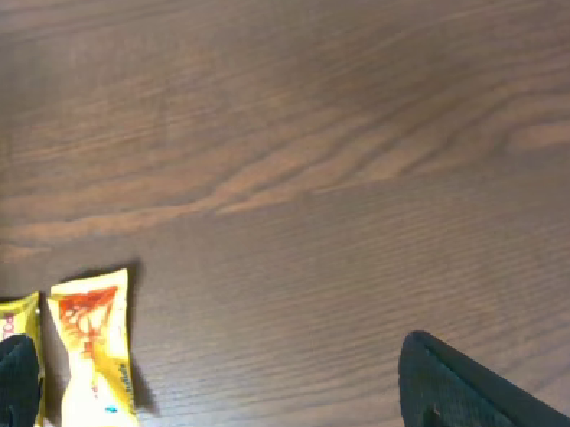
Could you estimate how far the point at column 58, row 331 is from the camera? 0.323 m
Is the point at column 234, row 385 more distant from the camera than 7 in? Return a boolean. True
